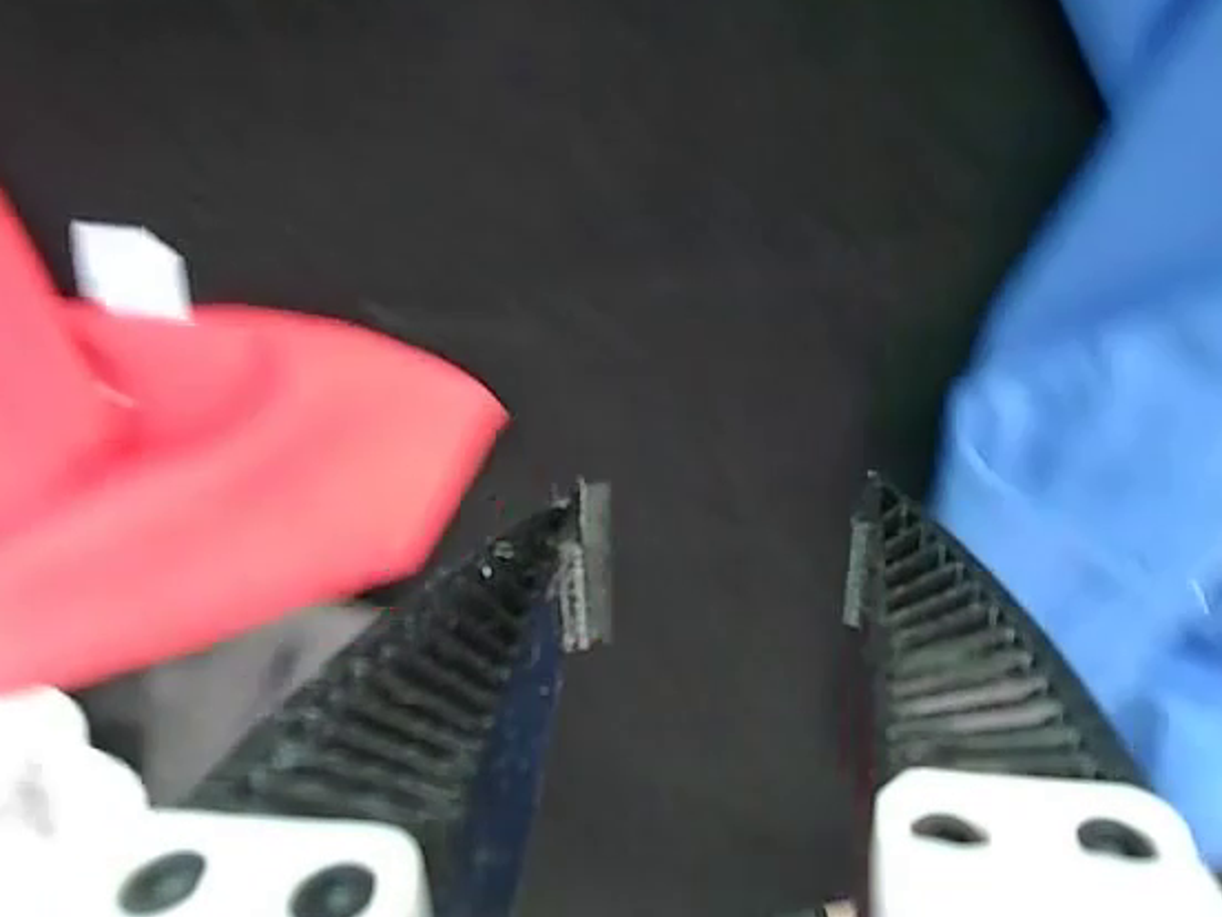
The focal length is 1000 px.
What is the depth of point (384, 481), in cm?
21.0
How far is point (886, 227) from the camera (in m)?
0.207
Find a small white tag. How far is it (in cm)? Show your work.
Location: (127, 266)
Edge pixels: (125, 314), (134, 225)
Size in pixels = √((134 − 125)² + (314 − 225)²) = 89 px
True size ≈ 1.8 cm
Distance from the camera = focal length × true size / size in pixels = 1000 × 1.8 / 89 = 20.2 cm
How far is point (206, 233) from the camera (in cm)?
20.1
